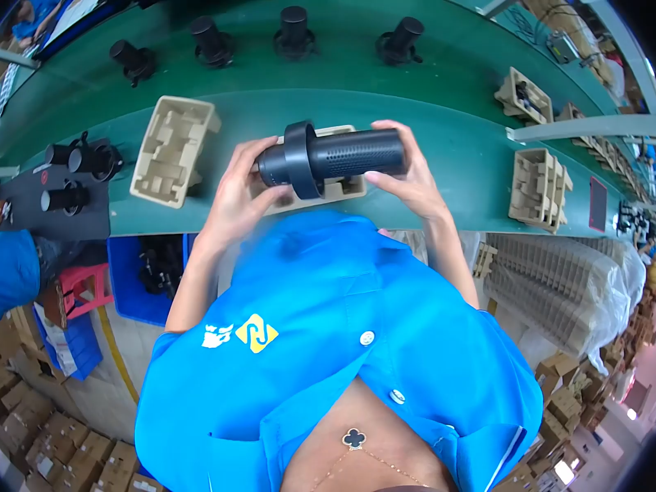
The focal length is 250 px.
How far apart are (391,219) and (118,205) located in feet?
2.470

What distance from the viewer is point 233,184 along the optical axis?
0.874ft

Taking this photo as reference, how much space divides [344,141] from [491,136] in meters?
0.626

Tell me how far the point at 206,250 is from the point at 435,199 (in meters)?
0.293

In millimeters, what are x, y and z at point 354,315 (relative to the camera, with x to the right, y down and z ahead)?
(19, 49, 175)

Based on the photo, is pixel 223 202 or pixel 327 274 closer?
pixel 327 274

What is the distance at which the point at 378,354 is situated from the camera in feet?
0.513

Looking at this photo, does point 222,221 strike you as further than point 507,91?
No

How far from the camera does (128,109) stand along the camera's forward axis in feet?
1.485

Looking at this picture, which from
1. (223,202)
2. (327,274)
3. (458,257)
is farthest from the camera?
(458,257)

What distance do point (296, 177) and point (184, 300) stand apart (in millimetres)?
215

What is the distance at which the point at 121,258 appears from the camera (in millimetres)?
973

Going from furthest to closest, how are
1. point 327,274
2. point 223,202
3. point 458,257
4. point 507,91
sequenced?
point 507,91 > point 458,257 > point 223,202 > point 327,274

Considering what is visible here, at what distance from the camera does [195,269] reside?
0.281 meters

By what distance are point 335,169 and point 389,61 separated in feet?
1.567

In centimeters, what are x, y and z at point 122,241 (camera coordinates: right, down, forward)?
(-104.3, -3.0, 97.0)

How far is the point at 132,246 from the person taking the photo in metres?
1.050

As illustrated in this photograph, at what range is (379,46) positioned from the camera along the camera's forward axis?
0.475 meters

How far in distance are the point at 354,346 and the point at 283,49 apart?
0.631m

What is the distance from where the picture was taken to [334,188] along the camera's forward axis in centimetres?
47.3

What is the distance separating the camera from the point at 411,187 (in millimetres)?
288

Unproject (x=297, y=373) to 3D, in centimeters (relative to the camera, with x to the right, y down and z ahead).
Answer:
(-1.9, 8.2, 14.6)

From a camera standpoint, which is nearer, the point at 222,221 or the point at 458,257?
the point at 222,221
